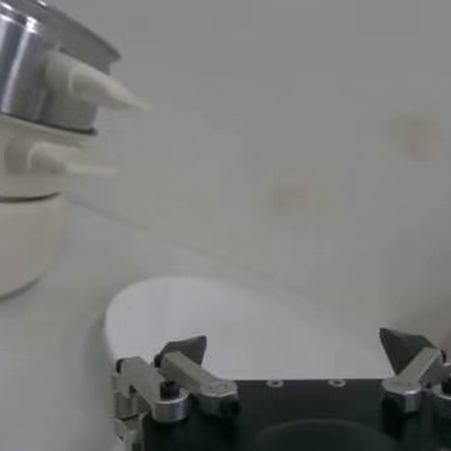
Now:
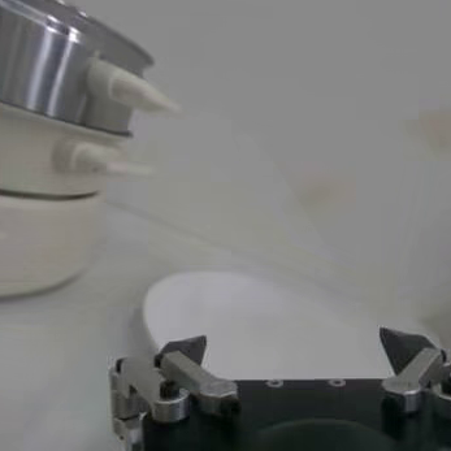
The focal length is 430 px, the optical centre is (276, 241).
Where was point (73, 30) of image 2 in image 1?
[30, 19]
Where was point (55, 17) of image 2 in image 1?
[9, 5]
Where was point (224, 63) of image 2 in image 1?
[197, 61]
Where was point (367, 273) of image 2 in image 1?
[339, 278]
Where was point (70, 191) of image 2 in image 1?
[28, 193]
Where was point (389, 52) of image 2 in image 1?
[364, 57]
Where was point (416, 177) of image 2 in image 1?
[389, 182]
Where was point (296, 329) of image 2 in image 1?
[267, 337]
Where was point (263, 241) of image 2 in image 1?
[235, 244]
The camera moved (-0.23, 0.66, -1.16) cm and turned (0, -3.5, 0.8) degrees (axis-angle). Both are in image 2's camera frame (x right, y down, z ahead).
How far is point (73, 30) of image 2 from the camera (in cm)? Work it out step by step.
In image 1: (30, 19)
Lens distortion: small
Without the rotation = (30, 19) rotated by (0, 3.5, -0.8) degrees = (61, 29)
Disparity in x = 61 - 73 = -12 px
Pixels from centre = 61 - 276 = -215 px
Depth = (focal length × move right - pixels from centre × move ahead) / disparity = (430 × (-0.23) - (-215) × (-1.16)) / (-12) = (-98.9 - 249.4) / (-12) = -348.3 / (-12) = 29.0 cm
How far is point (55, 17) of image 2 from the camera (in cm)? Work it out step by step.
In image 1: (9, 5)
Lens distortion: small
Without the rotation = (9, 5) rotated by (0, 3.5, -0.8) degrees = (41, 17)
Disparity in x = 41 - 55 = -14 px
Pixels from centre = 41 - 276 = -235 px
Depth = (focal length × move right - pixels from centre × move ahead) / disparity = (430 × (-0.23) - (-235) × (-1.16)) / (-14) = (-98.9 - 272.6) / (-14) = -371.5 / (-14) = 26.5 cm
